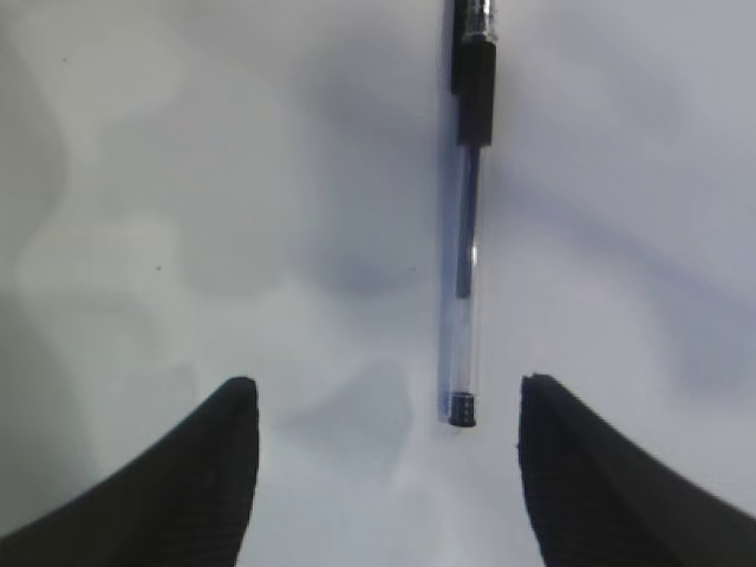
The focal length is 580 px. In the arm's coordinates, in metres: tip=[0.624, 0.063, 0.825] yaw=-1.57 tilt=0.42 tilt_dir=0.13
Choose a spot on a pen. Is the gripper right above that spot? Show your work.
Pen: at (474, 50)
Going straight down, the gripper lands at: (397, 378)
Gap right in the picture ≈ 0.022 m
Gap up in the picture ≈ 0.098 m
Picture right, in the arm's axes = (cos(yaw), sin(yaw)) = (cos(-1.57), sin(-1.57)) = (0.001, -1.000)
Picture up, in the arm's axes = (-sin(yaw), cos(yaw)) = (1.000, 0.001)
Move = gap right × picture right + gap up × picture up = 0.022 × (0.001, -1.000) + 0.098 × (1.000, 0.001) = (0.098, -0.022) m
Target = tip + move = (0.624, 0.063) + (0.098, -0.022) = (0.722, 0.041) m
Length of the move = √(0.098² + (-0.022)²) = 0.100 m
Lined up (within 0.02 m)? 0.100 ≥ 0.02, so no
